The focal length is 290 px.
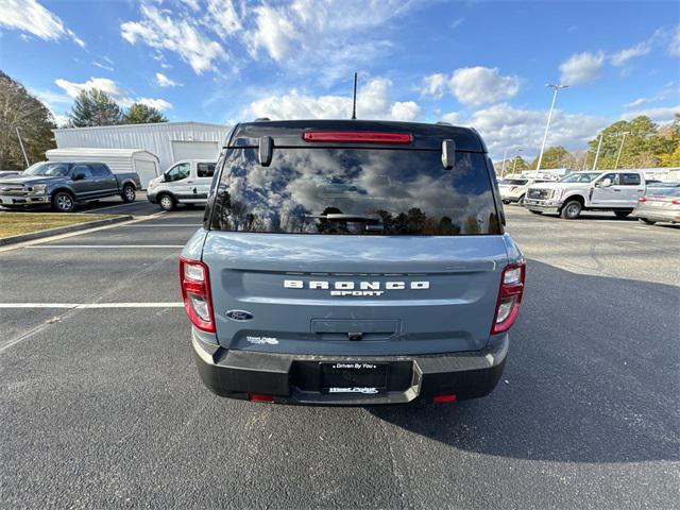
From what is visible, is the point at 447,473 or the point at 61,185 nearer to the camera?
the point at 447,473

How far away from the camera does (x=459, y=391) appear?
175 cm

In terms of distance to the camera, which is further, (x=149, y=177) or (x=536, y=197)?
(x=149, y=177)

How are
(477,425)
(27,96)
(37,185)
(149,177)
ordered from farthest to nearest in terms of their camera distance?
(27,96) > (149,177) > (37,185) > (477,425)

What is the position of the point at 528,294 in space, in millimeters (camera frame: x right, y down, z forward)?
(2871, 606, 4461)

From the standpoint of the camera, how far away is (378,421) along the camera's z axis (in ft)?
7.14

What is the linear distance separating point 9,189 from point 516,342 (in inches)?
618

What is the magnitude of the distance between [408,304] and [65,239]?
9542mm

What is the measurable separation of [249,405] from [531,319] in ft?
11.4

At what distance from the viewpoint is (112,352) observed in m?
2.94

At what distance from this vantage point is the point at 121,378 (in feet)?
8.38

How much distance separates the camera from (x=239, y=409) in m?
2.26

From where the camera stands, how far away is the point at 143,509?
61.9 inches

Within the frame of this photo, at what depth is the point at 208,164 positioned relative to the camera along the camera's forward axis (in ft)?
42.3

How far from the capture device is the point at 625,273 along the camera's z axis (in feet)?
18.1

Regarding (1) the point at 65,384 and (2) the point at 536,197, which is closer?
(1) the point at 65,384

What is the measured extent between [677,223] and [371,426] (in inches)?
597

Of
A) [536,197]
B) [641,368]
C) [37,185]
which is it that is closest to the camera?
[641,368]

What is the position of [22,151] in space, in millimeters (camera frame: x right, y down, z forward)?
(-37843, -12361, 34969)

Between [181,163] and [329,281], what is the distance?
13.9 metres

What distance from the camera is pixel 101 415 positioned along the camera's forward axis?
2.16 metres

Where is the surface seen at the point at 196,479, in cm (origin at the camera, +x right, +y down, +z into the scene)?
(-85, 133, 173)

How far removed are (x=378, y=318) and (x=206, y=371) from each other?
1080 millimetres
